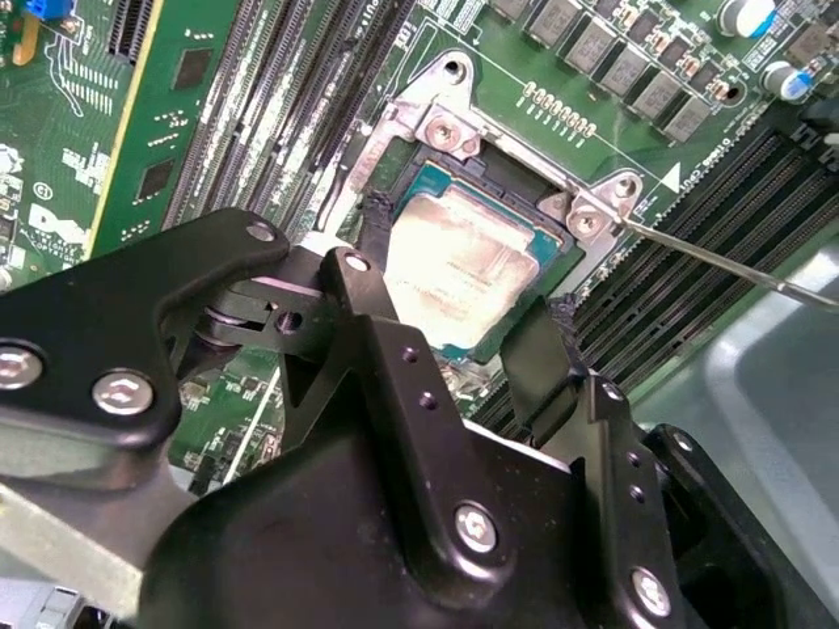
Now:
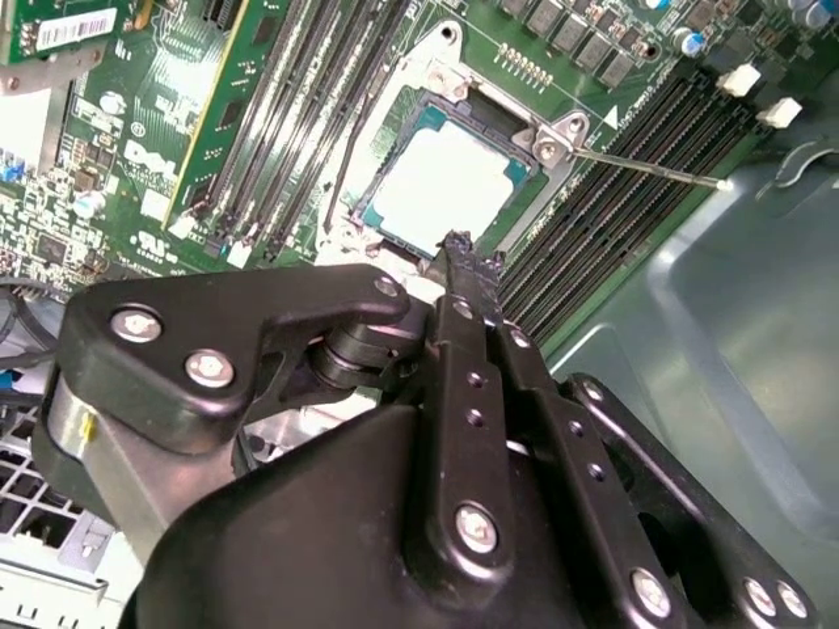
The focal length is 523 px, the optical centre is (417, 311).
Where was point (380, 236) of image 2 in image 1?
hidden
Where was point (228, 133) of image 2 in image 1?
[156, 202]
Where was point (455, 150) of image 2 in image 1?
[462, 220]
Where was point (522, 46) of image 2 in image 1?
[555, 86]
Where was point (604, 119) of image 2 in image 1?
[663, 180]
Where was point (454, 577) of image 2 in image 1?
on the gripper
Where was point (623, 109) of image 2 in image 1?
[688, 167]
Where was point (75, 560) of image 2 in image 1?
out of view
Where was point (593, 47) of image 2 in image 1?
[656, 90]
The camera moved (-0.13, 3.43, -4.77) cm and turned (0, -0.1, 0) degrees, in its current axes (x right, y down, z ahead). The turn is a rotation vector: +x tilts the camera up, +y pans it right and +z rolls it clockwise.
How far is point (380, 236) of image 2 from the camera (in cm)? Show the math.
In image 1: hidden, so can't triangulate
Depth by eye ~ 21.2 cm
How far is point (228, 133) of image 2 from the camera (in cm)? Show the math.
In image 1: (156, 202)
Lens distortion: small
Without the rotation = (156, 202) rotated by (0, 0.1, 0) degrees = (157, 202)
Disparity in x = 157 - 228 = -71 px
Pixels from centre = 157 - 417 = -260 px
Depth = (focal length * move right - pixels from centre * move ahead) / disparity = (523 * (-0.13) - (-260) * (-4.77)) / (-71) = (-67.99 - 1240.2) / (-71) = -1308.19 / (-71) = 18.4 cm
